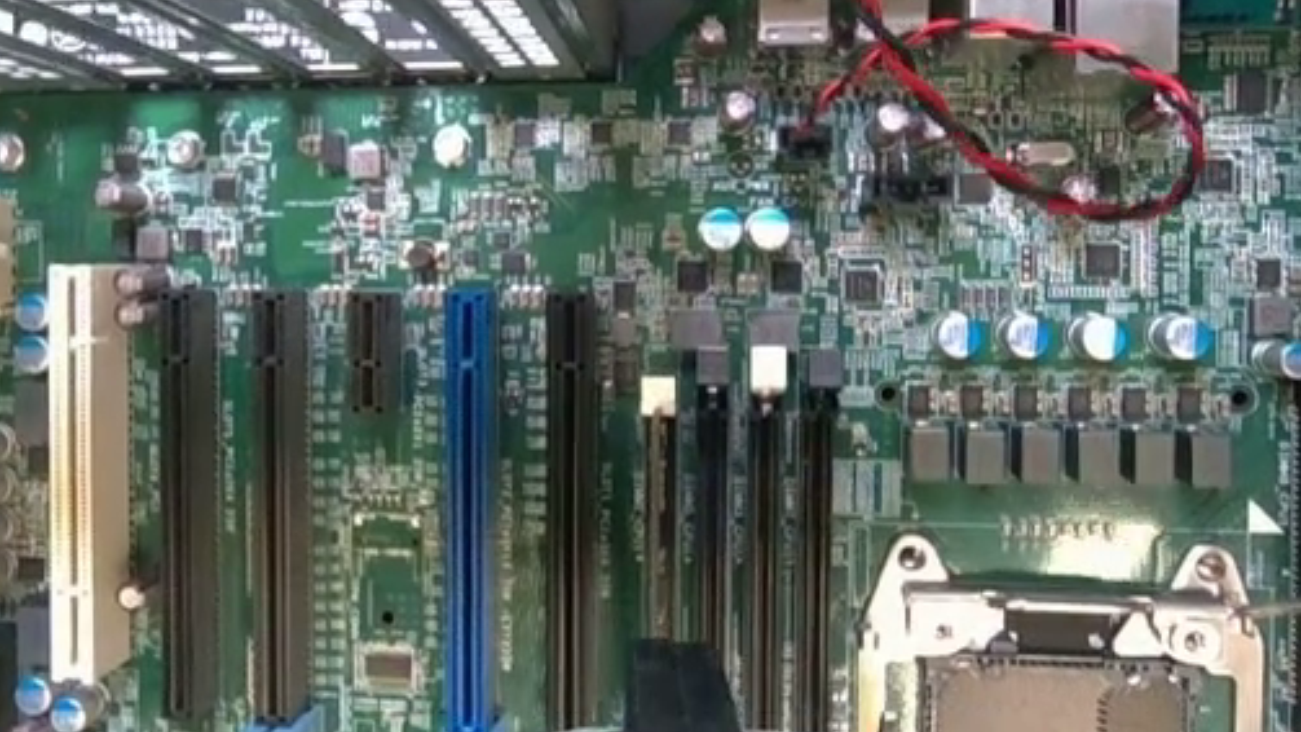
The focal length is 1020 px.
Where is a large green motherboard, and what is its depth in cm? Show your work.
Location: (433, 288)
Edge pixels: (130, 427), (1297, 414)
Apparent span = √((1297 − 130)² + (427 − 414)²) = 1167 px
True span ≈ 23.8 cm
Depth = focal length × true span / apparent span = 1020 × 23.8 / 1167 = 20.8 cm
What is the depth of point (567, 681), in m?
0.20
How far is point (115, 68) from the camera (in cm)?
20.3
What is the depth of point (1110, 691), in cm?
19.8
